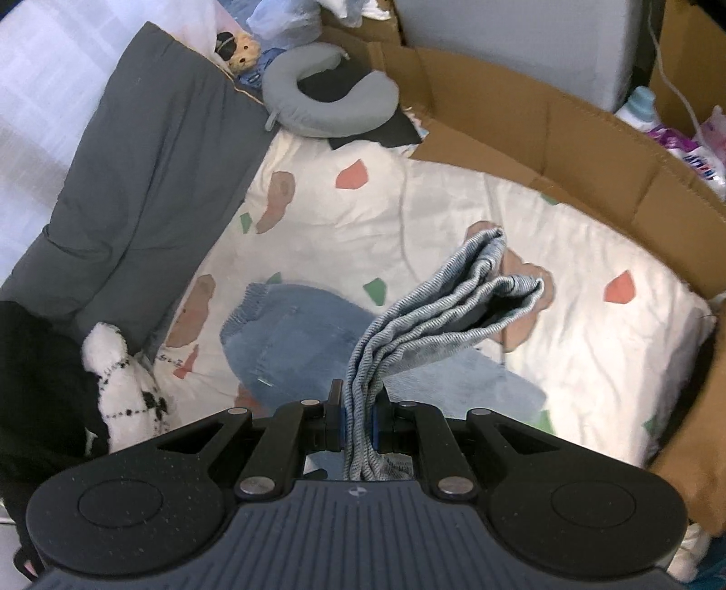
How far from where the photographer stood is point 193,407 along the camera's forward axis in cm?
67.0

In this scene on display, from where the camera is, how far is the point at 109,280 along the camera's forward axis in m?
0.626

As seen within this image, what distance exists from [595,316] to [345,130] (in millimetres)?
619

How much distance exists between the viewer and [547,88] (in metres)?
0.414

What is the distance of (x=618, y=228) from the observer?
1.666ft

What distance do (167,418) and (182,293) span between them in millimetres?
315

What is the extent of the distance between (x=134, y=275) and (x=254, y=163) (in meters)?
0.391

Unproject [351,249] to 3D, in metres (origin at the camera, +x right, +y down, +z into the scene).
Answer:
(-0.021, -0.119, 0.663)

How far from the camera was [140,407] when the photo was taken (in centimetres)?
59.0

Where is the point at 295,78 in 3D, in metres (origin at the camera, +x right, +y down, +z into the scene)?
(-0.153, -0.533, 0.633)

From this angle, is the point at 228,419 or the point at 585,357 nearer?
the point at 228,419

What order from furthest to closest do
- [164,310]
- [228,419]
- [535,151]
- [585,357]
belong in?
[164,310], [535,151], [585,357], [228,419]

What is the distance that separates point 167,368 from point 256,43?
821 millimetres

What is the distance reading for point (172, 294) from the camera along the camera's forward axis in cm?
75.0

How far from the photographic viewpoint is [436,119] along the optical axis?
71.9cm

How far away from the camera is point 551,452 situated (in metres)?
0.062

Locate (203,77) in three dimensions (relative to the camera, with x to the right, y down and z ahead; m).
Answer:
(-0.349, -0.510, 0.548)

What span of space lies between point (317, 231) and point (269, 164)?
0.222m

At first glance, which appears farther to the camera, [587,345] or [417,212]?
[417,212]

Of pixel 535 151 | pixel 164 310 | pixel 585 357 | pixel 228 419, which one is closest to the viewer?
pixel 228 419

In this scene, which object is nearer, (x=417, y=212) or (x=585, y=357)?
(x=585, y=357)

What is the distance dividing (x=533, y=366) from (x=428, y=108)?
63.0 cm

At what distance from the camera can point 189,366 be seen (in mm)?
712
